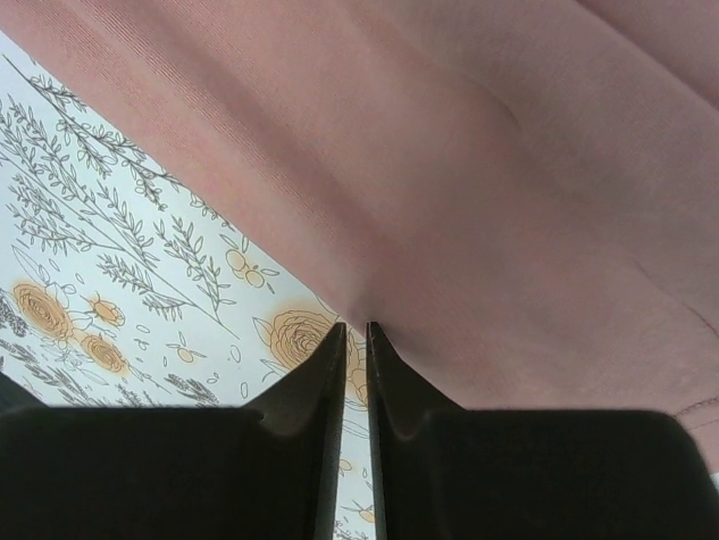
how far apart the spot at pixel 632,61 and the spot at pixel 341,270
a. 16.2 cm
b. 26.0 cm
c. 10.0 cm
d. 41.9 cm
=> c. 10.0 cm
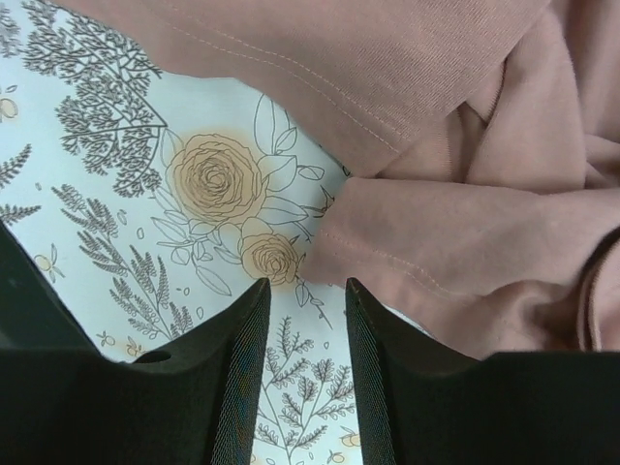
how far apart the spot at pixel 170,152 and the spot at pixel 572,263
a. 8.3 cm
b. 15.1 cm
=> b. 15.1 cm
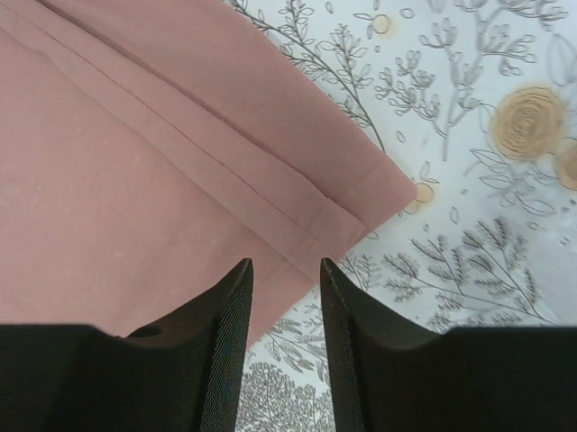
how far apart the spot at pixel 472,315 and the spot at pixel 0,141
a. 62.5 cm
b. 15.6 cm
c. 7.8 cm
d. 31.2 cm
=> d. 31.2 cm
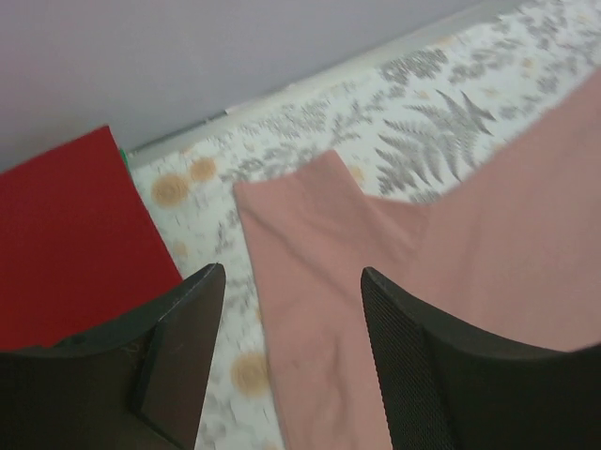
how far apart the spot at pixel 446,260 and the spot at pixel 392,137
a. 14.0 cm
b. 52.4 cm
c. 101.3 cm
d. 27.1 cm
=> a. 14.0 cm
